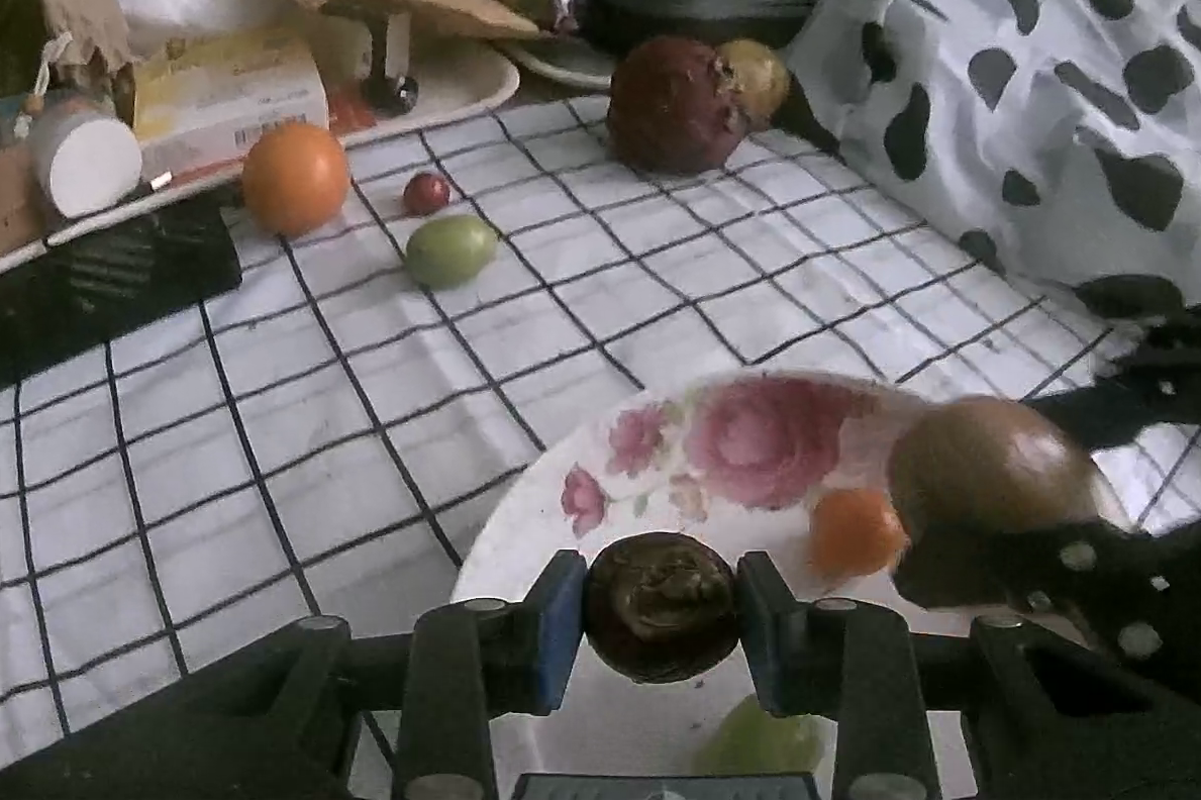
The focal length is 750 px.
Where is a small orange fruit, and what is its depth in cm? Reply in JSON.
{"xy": [857, 530], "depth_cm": 21.3}
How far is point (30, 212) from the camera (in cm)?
26.0
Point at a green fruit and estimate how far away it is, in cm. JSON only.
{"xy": [759, 739], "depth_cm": 16.4}
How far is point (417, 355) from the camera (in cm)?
27.8
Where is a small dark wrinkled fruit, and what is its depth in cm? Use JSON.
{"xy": [661, 607], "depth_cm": 13.6}
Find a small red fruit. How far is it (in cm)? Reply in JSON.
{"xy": [424, 193], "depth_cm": 33.3}
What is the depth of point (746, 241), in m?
0.361
